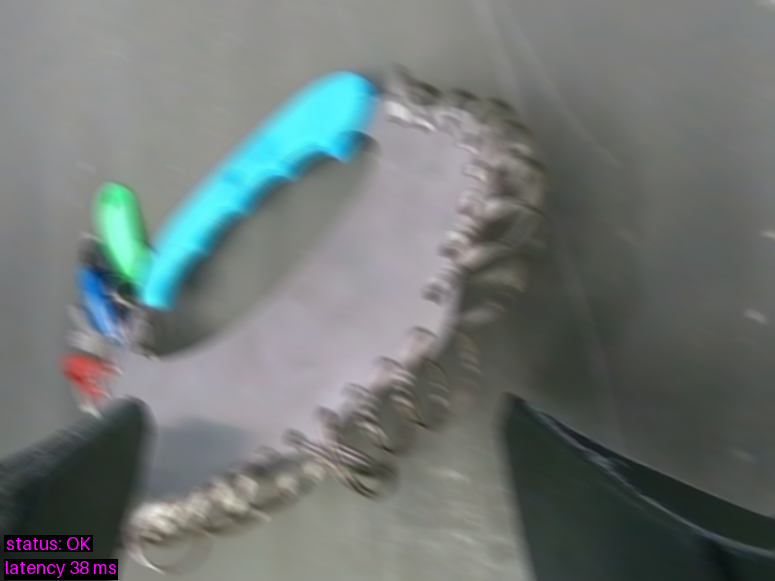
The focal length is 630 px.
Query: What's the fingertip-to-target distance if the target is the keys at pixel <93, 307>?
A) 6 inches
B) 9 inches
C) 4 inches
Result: A)
